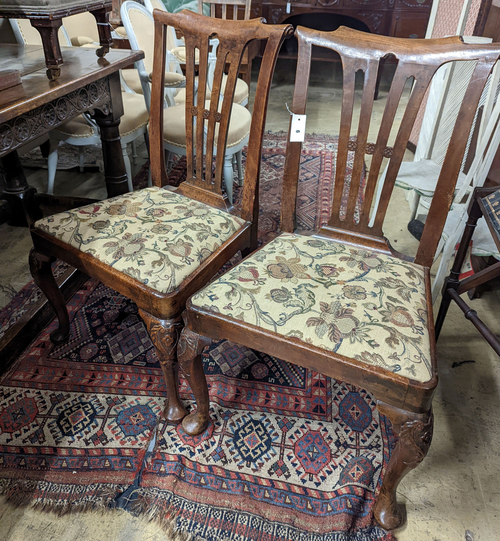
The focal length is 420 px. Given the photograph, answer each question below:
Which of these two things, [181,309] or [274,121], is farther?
[274,121]

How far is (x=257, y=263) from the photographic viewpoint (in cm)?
123

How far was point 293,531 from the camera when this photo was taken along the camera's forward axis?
1158 mm

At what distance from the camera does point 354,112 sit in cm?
429

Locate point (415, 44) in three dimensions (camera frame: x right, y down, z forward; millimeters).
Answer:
(451, -616, 1156)

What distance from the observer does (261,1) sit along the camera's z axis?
473 centimetres

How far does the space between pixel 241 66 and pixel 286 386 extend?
386cm

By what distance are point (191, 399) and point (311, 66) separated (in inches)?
221

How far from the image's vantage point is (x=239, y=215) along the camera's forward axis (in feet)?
5.49

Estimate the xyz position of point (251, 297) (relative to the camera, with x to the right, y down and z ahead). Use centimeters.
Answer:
(0, 7, 111)

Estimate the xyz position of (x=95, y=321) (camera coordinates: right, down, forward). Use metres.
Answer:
(-0.66, 0.22, 1.81)

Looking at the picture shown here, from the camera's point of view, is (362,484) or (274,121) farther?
(274,121)

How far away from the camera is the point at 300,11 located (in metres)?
4.73

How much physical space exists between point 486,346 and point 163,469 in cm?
136

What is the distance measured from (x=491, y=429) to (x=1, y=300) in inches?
80.2

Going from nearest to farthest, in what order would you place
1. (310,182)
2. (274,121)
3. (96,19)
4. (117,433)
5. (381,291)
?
(381,291), (117,433), (96,19), (310,182), (274,121)

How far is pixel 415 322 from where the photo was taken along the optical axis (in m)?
1.06

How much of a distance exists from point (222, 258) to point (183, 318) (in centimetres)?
24

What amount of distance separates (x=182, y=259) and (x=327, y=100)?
12.9 ft

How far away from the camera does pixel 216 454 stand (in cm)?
133

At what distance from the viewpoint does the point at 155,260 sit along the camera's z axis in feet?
4.02

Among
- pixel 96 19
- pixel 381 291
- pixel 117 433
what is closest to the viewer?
pixel 381 291
